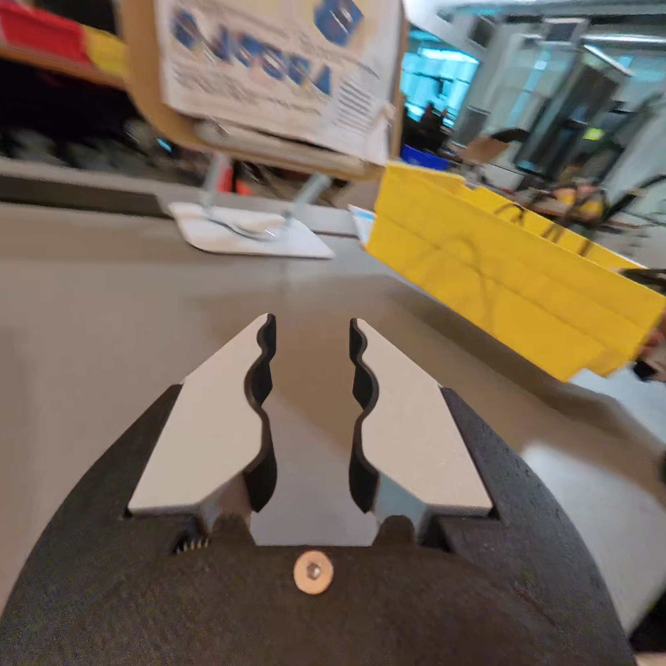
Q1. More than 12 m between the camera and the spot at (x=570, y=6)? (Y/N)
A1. N.

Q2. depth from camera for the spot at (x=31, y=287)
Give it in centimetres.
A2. 27.7 cm.

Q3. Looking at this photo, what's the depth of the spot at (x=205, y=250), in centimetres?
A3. 42.5 cm.

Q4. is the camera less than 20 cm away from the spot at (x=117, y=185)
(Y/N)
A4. N.

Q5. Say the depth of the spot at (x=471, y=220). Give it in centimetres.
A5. 32.7 cm.

